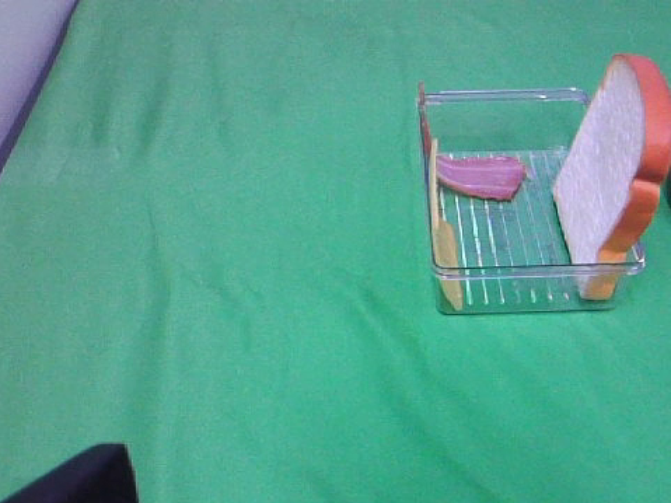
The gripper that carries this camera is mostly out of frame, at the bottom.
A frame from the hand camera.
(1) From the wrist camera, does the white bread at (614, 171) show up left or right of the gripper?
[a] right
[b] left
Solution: a
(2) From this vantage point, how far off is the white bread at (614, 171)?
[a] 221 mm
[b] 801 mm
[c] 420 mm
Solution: c
